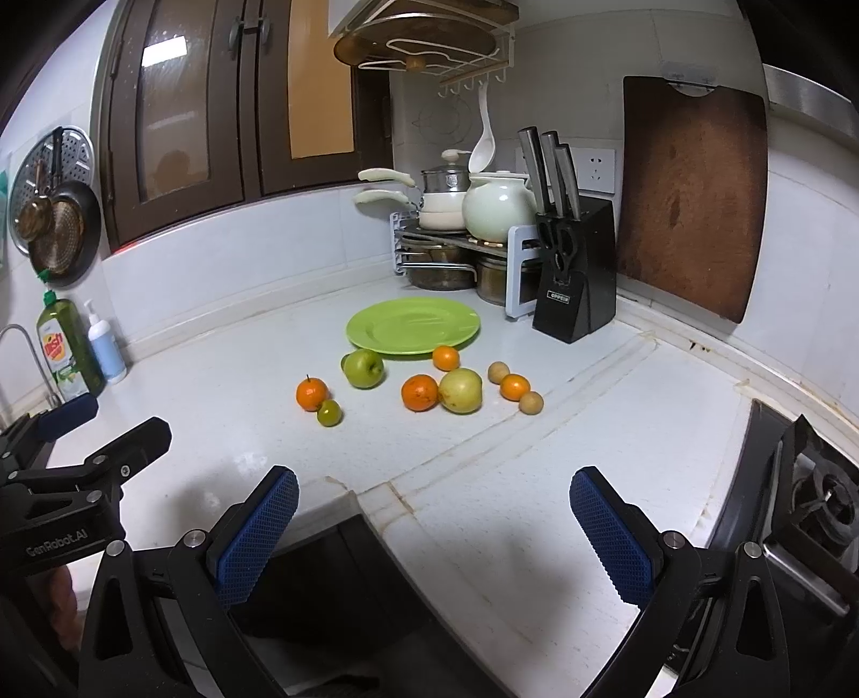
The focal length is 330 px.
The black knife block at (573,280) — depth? About 47 cm.
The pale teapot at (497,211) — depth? About 51 cm.
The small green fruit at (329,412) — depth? About 35 cm.
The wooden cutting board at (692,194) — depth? About 35 cm.
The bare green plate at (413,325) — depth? About 57 cm.
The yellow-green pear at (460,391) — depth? About 35 cm.
